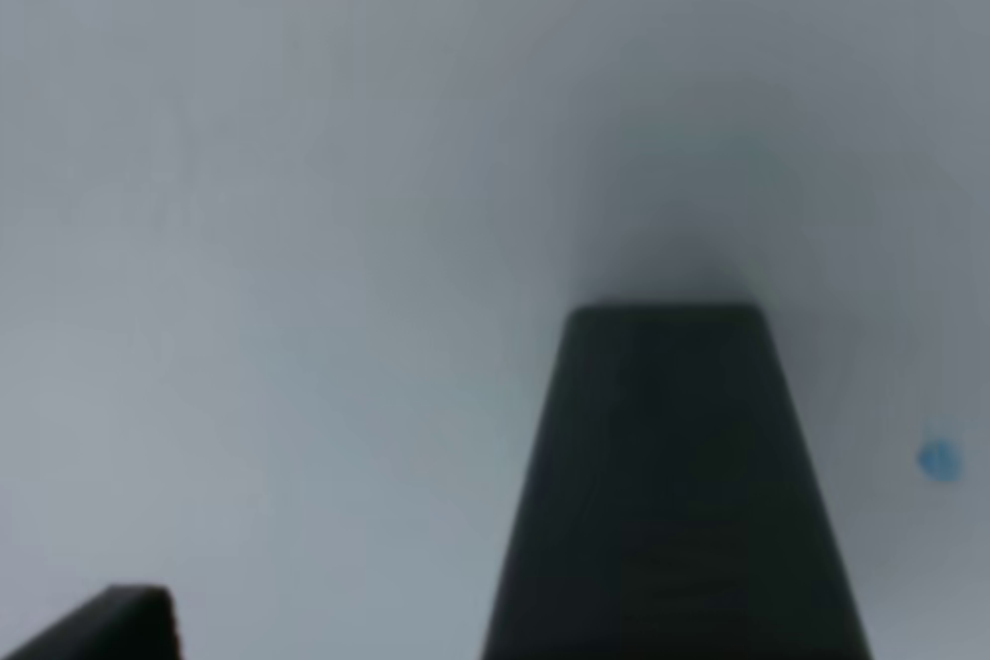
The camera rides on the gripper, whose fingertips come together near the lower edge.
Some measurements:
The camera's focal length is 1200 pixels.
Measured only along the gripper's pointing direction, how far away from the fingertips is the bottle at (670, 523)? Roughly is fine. Around 6mm
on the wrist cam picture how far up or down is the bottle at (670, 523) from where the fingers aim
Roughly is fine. Up by 10mm
